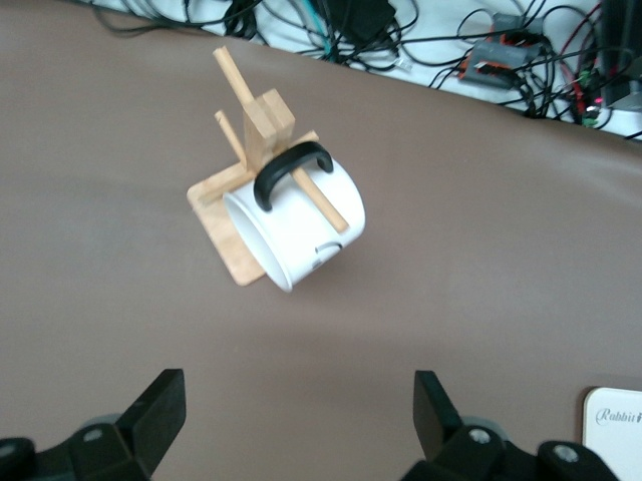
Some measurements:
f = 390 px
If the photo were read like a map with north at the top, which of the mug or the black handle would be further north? the black handle
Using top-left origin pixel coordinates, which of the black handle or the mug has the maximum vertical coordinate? the mug
